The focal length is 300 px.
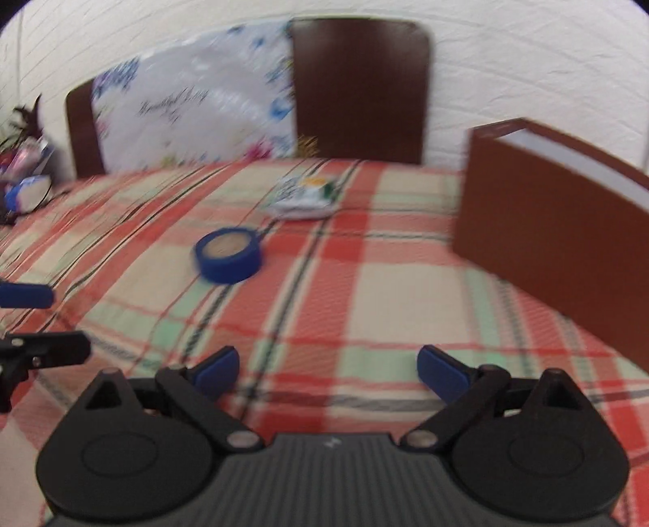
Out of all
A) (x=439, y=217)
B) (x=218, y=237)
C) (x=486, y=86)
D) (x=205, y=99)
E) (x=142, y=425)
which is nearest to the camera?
(x=142, y=425)

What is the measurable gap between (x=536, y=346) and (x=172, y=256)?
28.4cm

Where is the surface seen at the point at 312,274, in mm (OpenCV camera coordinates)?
(-14, -4, 215)

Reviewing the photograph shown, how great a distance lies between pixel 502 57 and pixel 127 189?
2.025 ft

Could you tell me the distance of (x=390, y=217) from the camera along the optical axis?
278 mm

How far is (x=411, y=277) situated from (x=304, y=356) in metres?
0.097

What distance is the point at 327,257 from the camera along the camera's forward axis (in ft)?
0.761

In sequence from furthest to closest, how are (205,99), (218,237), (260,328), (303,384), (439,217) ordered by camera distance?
(205,99), (439,217), (218,237), (260,328), (303,384)

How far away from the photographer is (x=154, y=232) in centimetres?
26.9

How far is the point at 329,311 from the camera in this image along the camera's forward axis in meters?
0.185

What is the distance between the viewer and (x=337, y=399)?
0.444 feet

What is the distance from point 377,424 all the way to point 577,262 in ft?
0.524

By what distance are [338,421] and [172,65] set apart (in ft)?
1.897

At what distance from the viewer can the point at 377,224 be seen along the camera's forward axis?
10.58 inches

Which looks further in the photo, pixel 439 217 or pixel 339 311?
pixel 439 217

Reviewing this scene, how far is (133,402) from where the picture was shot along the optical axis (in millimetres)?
61

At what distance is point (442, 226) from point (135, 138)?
0.589 m

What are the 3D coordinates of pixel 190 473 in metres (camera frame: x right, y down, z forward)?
(-0.026, 0.035, 0.043)

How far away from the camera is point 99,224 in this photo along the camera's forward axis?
293mm

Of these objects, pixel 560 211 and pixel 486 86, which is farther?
pixel 486 86

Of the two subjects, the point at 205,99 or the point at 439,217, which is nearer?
the point at 439,217

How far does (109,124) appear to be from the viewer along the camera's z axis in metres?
0.448

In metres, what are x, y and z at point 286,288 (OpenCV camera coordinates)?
(-0.031, 0.005, 0.204)
